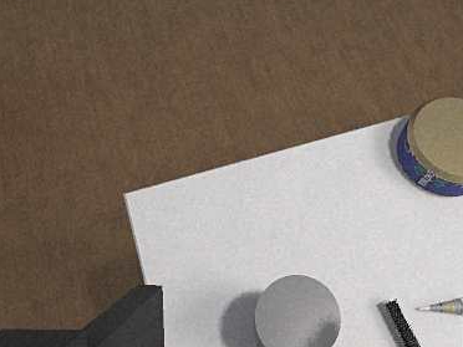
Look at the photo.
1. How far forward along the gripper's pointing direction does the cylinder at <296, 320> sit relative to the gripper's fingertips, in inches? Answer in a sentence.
Moving straight along its axis, the tool tip reaches the level of the cylinder at <296, 320> after 3.6 in.
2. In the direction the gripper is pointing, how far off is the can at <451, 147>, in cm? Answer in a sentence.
The fingertips would draw level with the can at <451, 147> after a forward move of 20.6 cm.
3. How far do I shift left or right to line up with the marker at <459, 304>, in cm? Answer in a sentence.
In the left-right direction, the marker at <459, 304> is displaced from the claw by 12.4 cm right.
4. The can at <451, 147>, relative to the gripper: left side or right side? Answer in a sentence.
With respect to the fingers, the can at <451, 147> is located on the right.
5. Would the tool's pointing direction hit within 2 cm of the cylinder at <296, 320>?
No
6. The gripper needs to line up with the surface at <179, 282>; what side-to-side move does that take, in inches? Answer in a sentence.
The side offset from the fingertips to the surface at <179, 282> works out to 3.6 in left.
